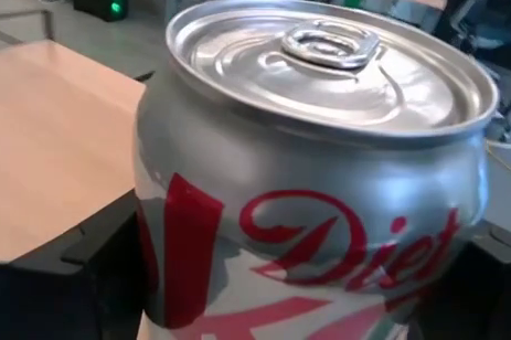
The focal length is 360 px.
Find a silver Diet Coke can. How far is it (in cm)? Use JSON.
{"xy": [255, 197], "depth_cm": 5.7}
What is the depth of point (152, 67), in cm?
246.4
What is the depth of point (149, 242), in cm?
7.2
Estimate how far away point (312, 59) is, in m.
0.076
